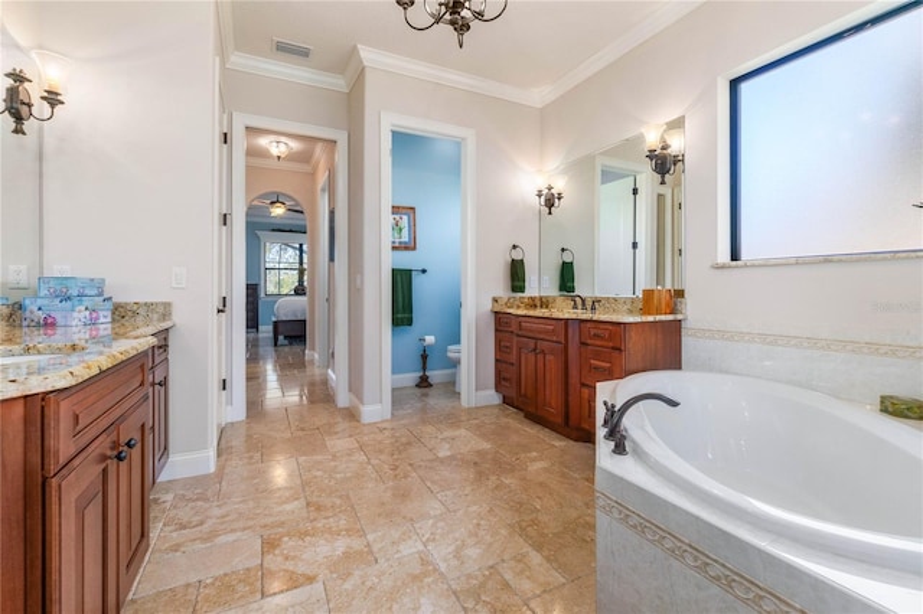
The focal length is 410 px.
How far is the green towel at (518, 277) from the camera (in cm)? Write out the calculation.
Edges: (517, 258), (518, 293)
Physical size ≈ 32.0 cm
Size in pixels = √((518 − 517)² + (293 − 258)²) = 35 px
Depth = focal length × physical size ÷ size in pixels = 410 × 32.0 ÷ 35 = 374.9 cm
